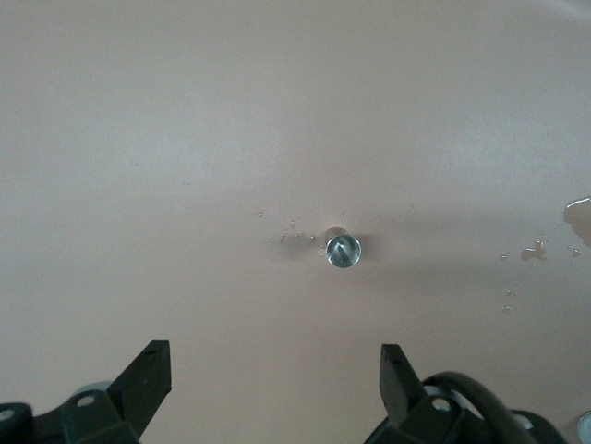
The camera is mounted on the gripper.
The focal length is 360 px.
[request] Which sits closer to the camera, the surface at column 277, row 189 or the surface at column 142, row 378, in this frame?
[reply] The surface at column 142, row 378
[request] Does the gap between the lens and the surface at column 15, row 316 exceed 100cm?
[reply] No
[request] What's the distance from my viewpoint to the surface at column 256, row 255?
[reply] 61.6cm
[request] Check: the surface at column 182, row 52 nearer than 20cm to camera?
[reply] No
[request] Estimate, in the real 3D scene, the distance from the surface at column 142, row 378 to the surface at column 256, row 255.
[reply] 49.1cm
[request] Guess how far the surface at column 471, row 112 is from the lens.
[reply] 57.7cm
[request] Estimate how far from the lens the surface at column 510, row 256 is.
[reply] 60.6cm
[request] how far apart the surface at column 510, row 256 and the surface at column 471, row 112
[reply] 25.1cm
